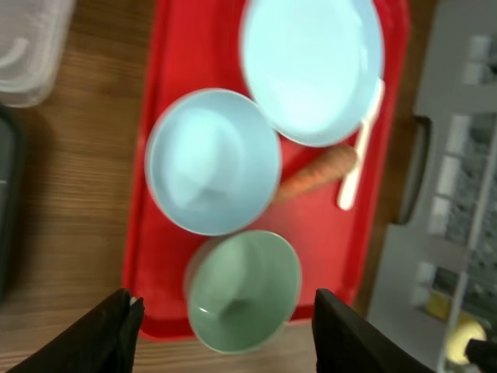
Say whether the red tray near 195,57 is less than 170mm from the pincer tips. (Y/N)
N
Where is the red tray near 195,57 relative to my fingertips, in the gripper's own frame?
2.8cm to the left, 4.5cm up, 25.1cm forward
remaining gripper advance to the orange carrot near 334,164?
approx. 26.1cm
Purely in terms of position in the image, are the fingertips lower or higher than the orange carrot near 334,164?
lower
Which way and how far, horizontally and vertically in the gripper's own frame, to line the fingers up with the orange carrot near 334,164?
11.5cm to the right, 6.2cm down
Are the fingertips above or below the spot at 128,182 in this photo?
below
